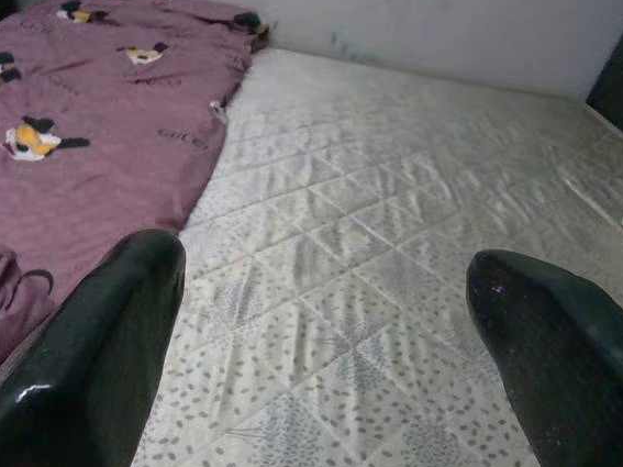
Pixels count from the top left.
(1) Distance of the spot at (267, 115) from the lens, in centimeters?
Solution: I'd estimate 100 centimeters.
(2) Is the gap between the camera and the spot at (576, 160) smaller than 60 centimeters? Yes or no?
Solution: No
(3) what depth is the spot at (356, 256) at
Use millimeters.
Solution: Somewhere near 667 millimeters.
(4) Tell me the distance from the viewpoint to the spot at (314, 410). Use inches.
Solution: It's about 18 inches away.
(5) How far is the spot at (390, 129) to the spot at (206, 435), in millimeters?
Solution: I get 822 millimeters.
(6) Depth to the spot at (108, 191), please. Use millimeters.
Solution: Approximately 653 millimeters.
